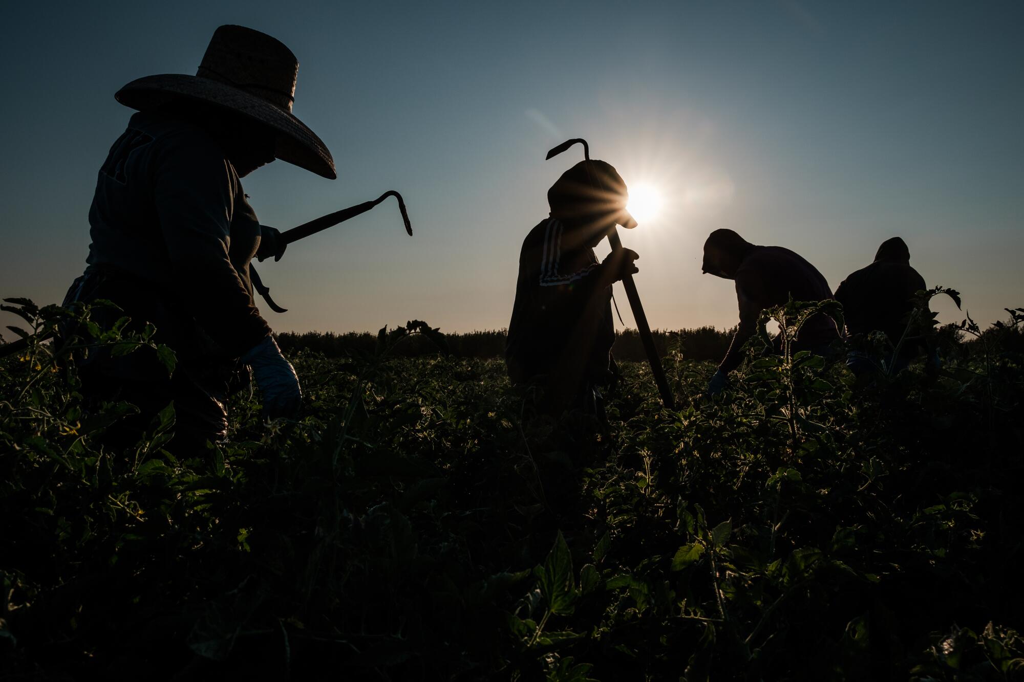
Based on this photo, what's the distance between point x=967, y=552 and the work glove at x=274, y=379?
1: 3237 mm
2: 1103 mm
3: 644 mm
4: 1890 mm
2: 1103 mm
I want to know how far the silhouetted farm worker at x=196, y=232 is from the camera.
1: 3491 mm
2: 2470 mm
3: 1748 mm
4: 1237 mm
4: 1237 mm
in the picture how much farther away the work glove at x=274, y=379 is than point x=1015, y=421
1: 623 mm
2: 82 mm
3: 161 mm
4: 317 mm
4: 317 mm
